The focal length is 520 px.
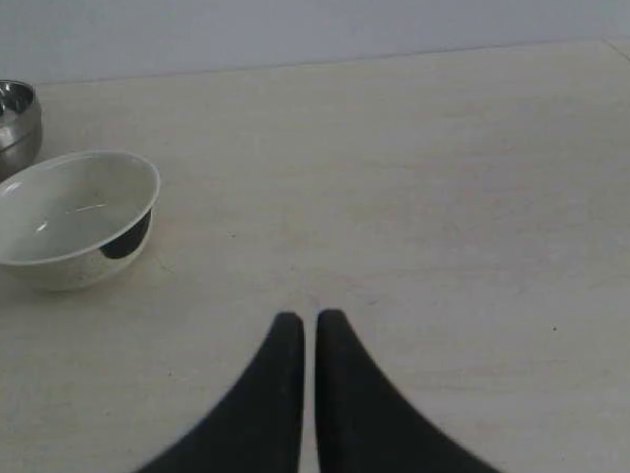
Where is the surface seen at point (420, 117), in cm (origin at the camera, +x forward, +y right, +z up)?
(53.5, 10.8, 12.2)

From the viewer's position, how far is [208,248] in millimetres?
398

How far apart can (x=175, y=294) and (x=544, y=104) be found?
41.5 cm

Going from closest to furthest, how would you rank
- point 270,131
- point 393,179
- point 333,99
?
point 393,179, point 270,131, point 333,99

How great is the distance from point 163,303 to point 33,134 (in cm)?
23.3

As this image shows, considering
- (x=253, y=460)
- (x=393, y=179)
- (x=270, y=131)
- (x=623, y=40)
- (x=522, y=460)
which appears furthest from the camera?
(x=623, y=40)

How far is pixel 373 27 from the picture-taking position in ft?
2.077

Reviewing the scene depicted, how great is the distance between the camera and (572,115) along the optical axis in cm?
51.9

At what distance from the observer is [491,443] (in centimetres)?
27.2

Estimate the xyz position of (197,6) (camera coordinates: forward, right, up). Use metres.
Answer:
(0.601, -0.138, 0.268)

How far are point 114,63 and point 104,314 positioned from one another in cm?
40.6

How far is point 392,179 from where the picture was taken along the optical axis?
45.4 cm

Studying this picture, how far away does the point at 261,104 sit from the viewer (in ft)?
1.901

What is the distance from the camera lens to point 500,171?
452mm

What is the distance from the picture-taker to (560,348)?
31.3 cm

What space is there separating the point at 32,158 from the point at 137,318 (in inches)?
9.21

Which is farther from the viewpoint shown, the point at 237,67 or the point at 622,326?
the point at 237,67

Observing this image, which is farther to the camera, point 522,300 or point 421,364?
point 522,300

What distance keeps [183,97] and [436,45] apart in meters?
0.321

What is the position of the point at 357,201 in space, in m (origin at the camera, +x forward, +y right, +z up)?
(0.431, 0.035, 0.029)

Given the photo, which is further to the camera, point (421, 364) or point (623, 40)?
point (623, 40)

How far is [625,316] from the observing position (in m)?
0.328

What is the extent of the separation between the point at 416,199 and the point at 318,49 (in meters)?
0.308
